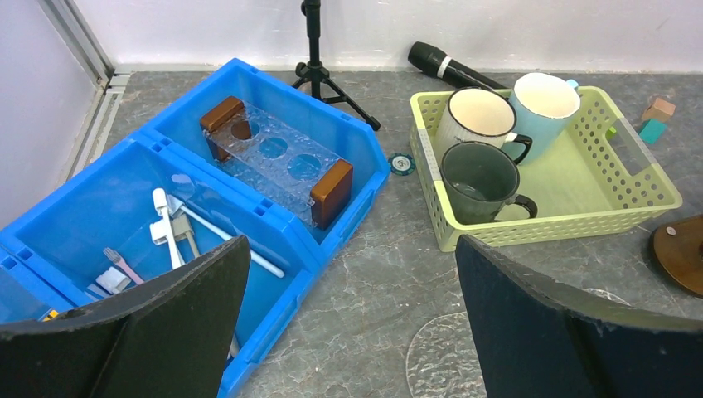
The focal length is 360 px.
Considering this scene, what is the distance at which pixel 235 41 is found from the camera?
0.597 meters

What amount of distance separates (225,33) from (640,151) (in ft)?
2.071

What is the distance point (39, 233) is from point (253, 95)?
0.875 ft

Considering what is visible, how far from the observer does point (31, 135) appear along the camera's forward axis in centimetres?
47.1

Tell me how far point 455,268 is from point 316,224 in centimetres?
18.0

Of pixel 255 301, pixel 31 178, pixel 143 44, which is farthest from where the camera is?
pixel 143 44

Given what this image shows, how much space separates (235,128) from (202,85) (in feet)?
0.201

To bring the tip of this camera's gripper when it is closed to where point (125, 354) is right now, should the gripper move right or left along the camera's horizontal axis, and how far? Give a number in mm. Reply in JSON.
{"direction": "left", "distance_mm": 42}

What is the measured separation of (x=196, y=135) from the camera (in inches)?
17.32

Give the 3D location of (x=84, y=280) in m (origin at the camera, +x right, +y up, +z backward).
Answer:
(-0.289, -0.085, -0.376)

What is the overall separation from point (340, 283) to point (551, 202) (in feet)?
1.049

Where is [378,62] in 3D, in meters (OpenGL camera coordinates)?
(0.038, 0.246, -0.640)

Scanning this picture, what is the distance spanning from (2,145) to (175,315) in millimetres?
523

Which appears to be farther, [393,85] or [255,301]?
[393,85]

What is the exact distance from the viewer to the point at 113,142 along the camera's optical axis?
0.507 metres

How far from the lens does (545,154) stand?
0.549 metres

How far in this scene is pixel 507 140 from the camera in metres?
0.447

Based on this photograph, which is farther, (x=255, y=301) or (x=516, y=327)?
(x=255, y=301)

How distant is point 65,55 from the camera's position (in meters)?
0.533

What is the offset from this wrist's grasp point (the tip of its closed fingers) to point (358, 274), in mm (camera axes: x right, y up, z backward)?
(4, -69, -279)

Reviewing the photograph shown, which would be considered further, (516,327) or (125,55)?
(125,55)

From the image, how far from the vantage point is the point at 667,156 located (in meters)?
0.572

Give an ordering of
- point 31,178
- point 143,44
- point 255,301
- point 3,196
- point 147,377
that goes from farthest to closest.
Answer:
point 143,44, point 31,178, point 3,196, point 255,301, point 147,377

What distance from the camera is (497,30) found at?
2.023ft

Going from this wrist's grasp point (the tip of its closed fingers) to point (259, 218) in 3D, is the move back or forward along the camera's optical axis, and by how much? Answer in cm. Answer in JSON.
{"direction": "forward", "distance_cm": 18.5}

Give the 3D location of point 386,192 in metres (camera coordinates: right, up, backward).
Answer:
(0.041, 0.010, -0.493)

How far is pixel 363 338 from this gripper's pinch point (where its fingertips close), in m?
0.274
